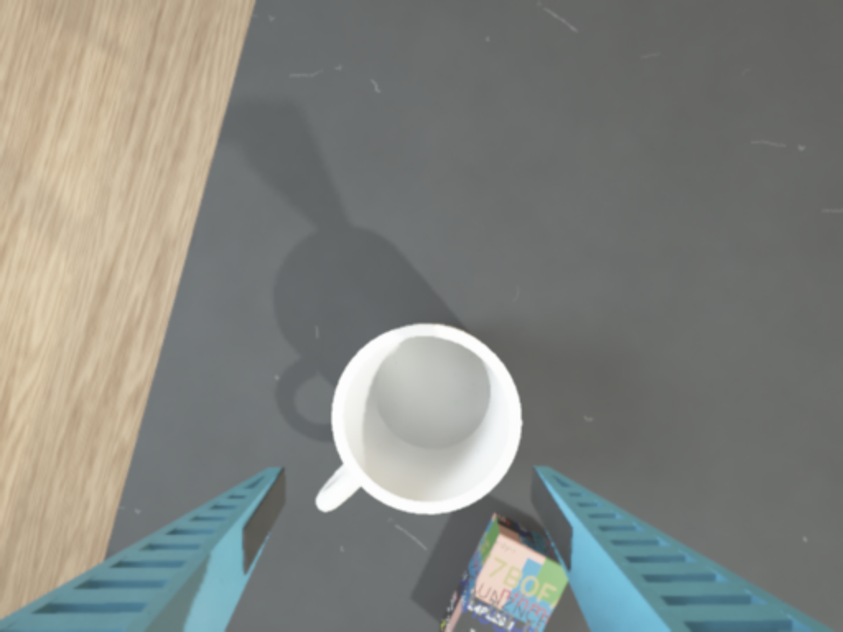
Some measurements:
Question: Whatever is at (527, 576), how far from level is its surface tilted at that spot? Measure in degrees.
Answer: 0

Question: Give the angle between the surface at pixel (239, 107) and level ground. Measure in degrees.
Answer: 0

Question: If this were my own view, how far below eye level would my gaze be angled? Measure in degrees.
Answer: 86

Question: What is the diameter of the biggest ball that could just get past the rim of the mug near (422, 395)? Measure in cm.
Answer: 8

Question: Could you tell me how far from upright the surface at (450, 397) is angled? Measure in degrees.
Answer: 90

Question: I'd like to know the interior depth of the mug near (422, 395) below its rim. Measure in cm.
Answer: 7

